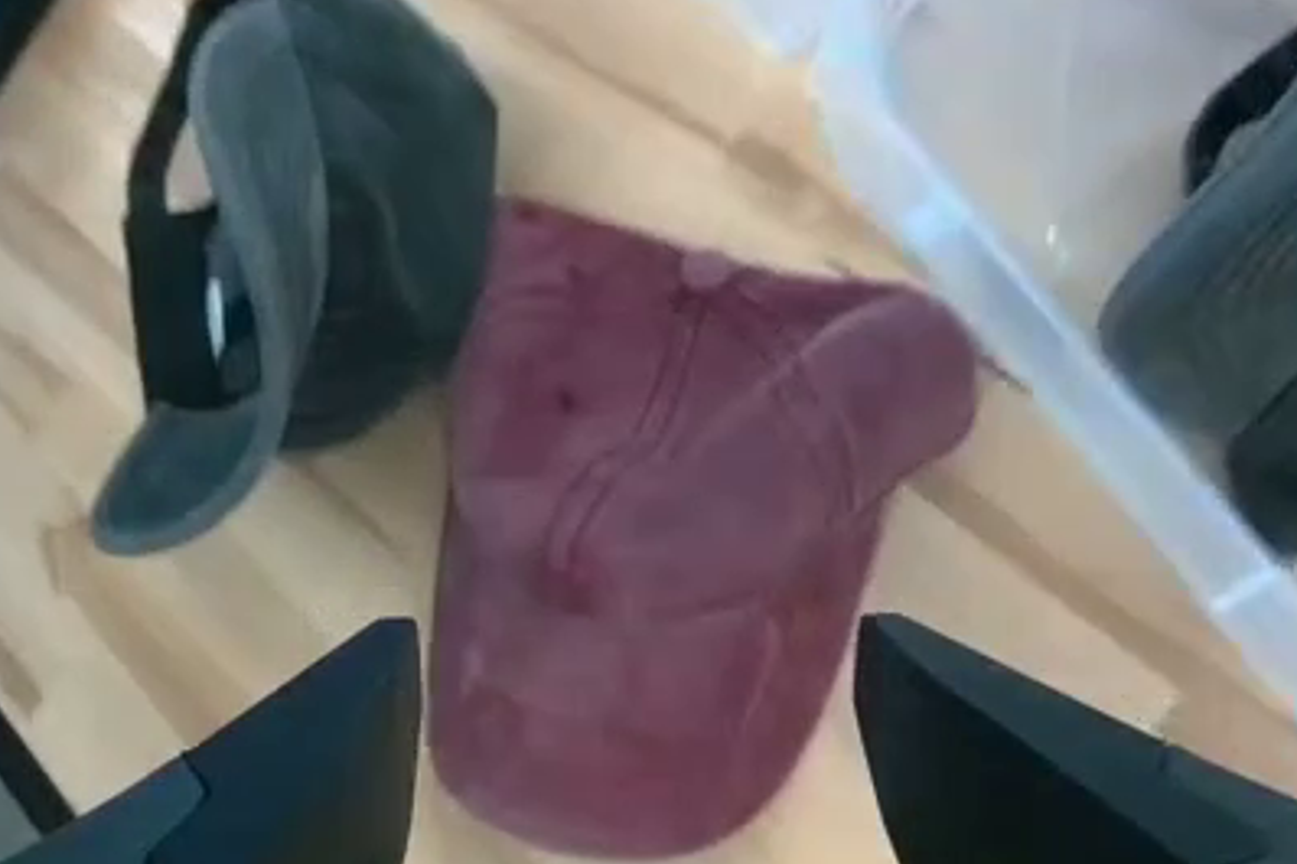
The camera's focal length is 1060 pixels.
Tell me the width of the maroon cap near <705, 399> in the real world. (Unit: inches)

5.3

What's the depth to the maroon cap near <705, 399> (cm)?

33.2

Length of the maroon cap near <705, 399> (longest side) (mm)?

196

